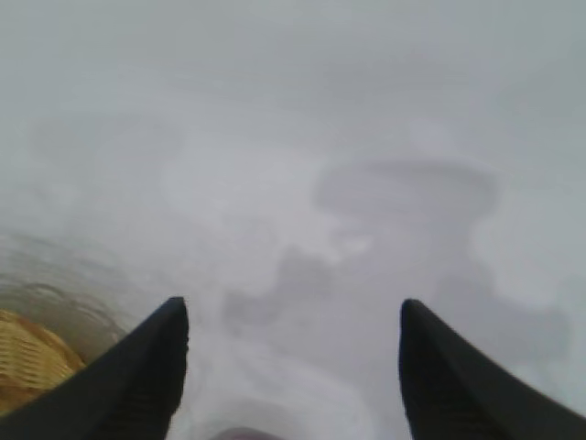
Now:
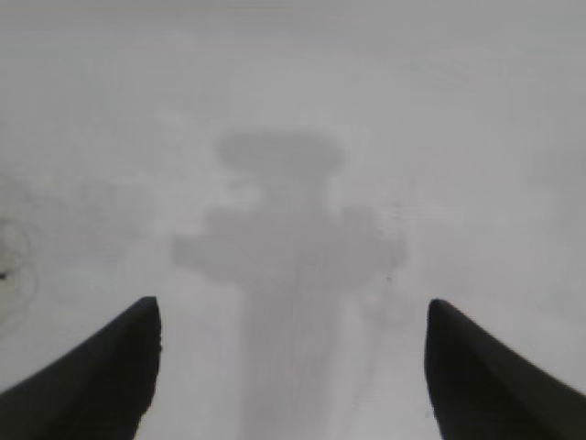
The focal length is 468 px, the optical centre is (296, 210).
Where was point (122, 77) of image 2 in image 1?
[317, 190]
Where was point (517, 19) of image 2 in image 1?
out of view
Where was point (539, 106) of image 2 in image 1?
out of view
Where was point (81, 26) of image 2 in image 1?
[275, 122]
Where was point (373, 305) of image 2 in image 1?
out of view
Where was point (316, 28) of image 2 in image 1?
out of view
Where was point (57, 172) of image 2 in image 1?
[221, 304]
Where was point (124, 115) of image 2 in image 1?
[313, 241]
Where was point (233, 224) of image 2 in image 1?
hidden
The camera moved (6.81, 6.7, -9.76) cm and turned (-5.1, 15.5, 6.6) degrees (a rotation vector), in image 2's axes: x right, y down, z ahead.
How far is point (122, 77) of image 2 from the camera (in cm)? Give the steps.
Match in image 1: (317, 190)
Lens distortion: small
With the camera's turn undone = (317, 190) rotated by (5.1, -15.5, -6.6) degrees = (183, 152)
Parallax in y = 152 − 77 = 75 px
Pixels from centre = 152 − 210 = -58 px
Depth = (focal length × move down − pixels from centre × move ahead) ÷ parallax = (468 × 6.7 − (-58) × (-9.76)) ÷ 75 = (3135.6 − 566.08) ÷ 75 = 2569.52 ÷ 75 = 34.3 cm
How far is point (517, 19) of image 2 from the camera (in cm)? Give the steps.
Match in image 1: out of view, so can't triangulate
Depth ≈ 35.1 cm
